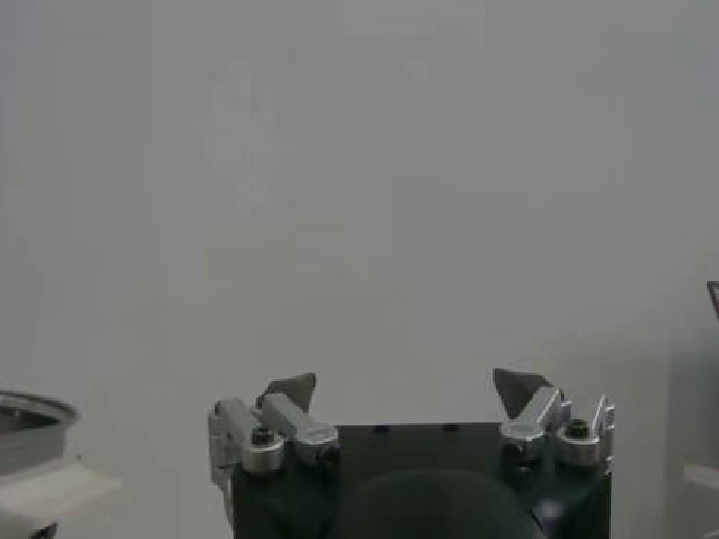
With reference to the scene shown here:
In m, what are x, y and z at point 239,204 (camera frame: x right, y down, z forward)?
(-0.148, -0.081, 0.615)

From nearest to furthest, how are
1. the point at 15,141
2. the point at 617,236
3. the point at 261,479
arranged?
the point at 261,479
the point at 15,141
the point at 617,236

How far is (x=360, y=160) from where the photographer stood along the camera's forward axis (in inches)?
25.03

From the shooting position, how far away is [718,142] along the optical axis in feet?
2.324

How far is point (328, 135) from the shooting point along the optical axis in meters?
0.631

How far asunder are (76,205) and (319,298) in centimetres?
30.7

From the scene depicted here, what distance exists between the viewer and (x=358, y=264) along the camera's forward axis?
631mm

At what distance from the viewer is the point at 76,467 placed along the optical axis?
29.4 centimetres

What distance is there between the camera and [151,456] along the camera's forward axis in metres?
0.587

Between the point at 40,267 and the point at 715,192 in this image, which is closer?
the point at 40,267

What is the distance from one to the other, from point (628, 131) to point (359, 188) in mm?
418

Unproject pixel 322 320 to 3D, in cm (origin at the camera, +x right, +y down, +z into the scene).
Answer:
(-4.5, 6.5, 62.1)

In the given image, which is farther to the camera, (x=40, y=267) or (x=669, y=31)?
(x=669, y=31)

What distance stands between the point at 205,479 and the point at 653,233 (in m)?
0.702

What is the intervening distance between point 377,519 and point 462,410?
533 mm

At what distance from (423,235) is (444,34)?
28.5cm

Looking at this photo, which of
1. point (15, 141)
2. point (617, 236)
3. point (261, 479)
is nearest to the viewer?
point (261, 479)

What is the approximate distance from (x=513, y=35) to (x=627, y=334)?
0.459 m

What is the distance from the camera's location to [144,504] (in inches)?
22.72

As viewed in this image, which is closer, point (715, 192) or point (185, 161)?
point (185, 161)

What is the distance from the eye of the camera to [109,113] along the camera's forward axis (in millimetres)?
600

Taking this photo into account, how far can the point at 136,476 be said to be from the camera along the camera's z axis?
582 mm

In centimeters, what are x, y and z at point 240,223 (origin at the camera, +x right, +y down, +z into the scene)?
(-14.7, -5.7, 61.5)
